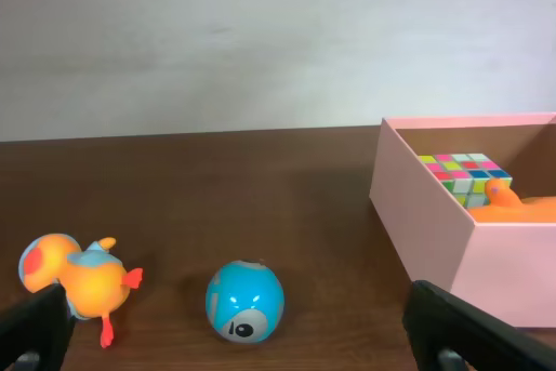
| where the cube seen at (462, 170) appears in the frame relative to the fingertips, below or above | above |
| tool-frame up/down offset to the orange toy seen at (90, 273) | 11.5 cm down |
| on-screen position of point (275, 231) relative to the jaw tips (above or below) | above |
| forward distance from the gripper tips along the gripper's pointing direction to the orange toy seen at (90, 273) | 14.1 cm |
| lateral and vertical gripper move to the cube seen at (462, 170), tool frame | 22.9 cm to the right, 8.0 cm down |
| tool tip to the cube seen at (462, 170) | 35.3 cm |
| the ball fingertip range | 15.5 cm |
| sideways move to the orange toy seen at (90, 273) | 11.8 cm to the left |
